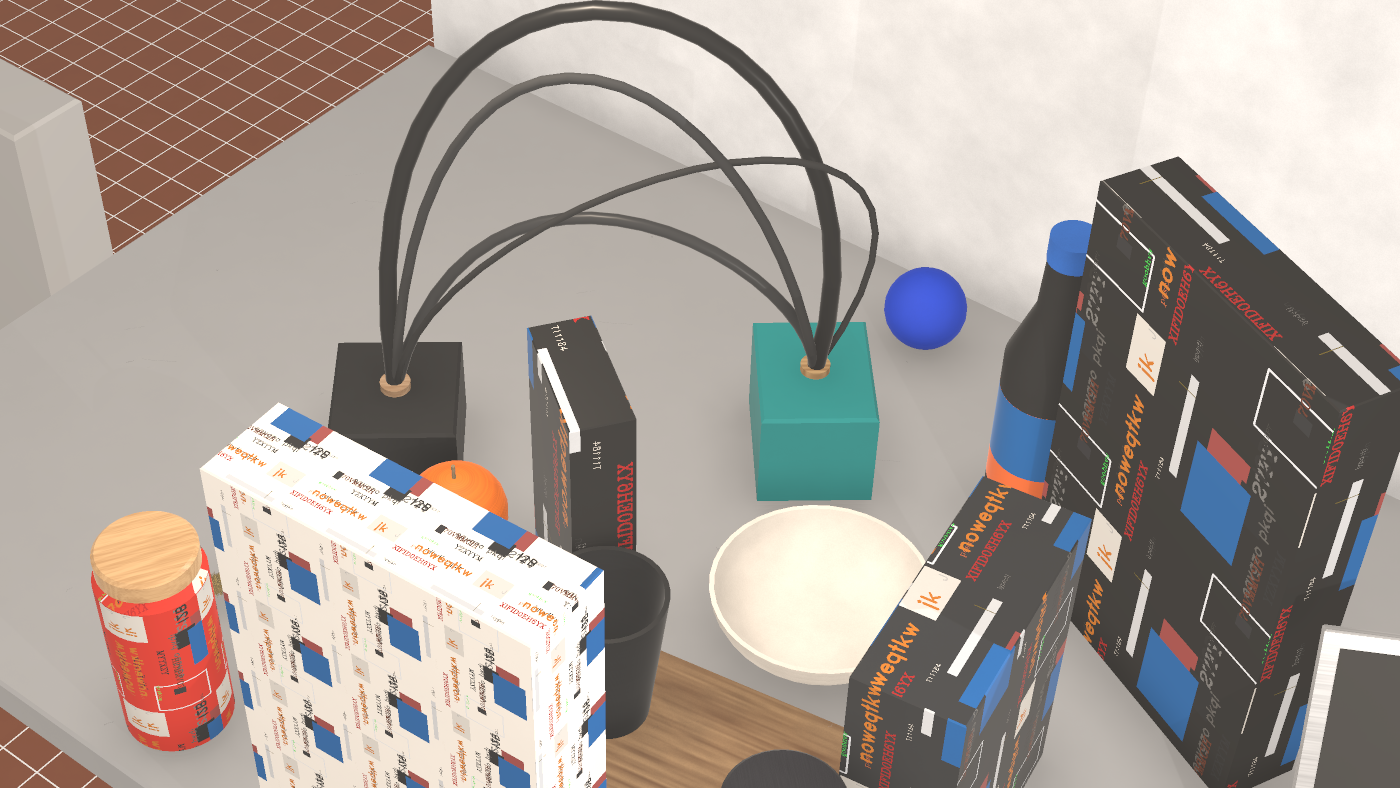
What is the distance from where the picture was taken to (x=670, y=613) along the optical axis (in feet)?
4.370

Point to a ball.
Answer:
(925, 308)

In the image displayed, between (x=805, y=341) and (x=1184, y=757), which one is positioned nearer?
(x=1184, y=757)

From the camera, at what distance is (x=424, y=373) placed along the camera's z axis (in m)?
1.394

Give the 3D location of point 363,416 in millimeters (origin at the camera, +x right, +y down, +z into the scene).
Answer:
(-210, 14, 1364)

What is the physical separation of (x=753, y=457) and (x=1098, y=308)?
1.014ft

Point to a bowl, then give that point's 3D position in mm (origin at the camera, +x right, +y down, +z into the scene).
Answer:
(810, 589), at (68, 120, 1343)

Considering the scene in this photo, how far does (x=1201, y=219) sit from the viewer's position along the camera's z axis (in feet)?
3.717

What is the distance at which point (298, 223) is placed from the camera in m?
1.599

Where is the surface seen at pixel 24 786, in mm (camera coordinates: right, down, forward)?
(-659, 383, 2130)

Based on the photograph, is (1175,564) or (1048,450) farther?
(1048,450)

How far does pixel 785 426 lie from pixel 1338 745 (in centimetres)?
39.8

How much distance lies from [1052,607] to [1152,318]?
164 millimetres

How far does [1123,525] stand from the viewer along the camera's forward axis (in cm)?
124.2

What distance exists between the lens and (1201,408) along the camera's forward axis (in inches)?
44.64

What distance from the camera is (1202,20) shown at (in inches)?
52.30

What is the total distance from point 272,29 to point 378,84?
1.434 m

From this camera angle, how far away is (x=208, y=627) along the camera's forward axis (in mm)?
1198

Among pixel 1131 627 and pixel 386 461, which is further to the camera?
pixel 1131 627
